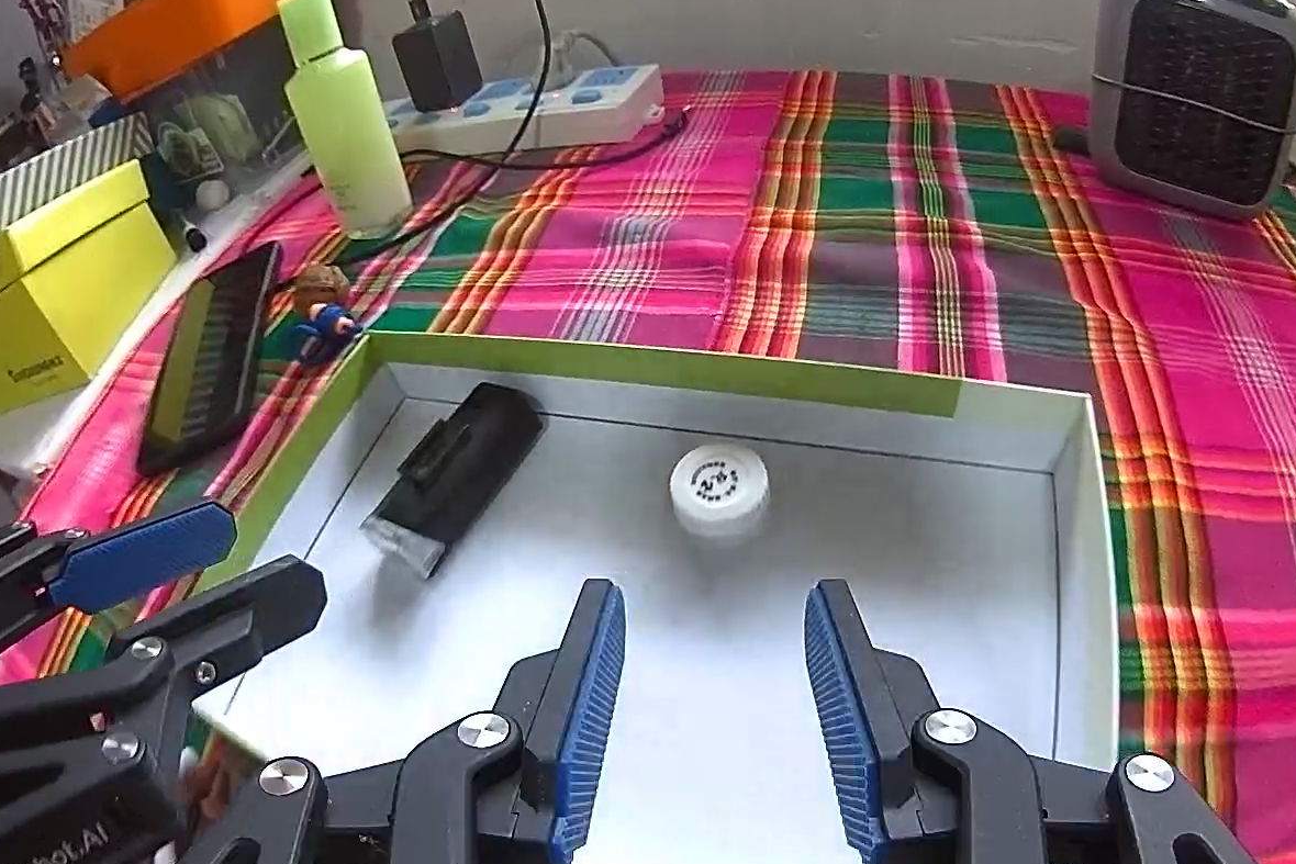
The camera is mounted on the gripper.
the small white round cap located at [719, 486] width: 2.6cm.
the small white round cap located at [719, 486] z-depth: 18.0cm.
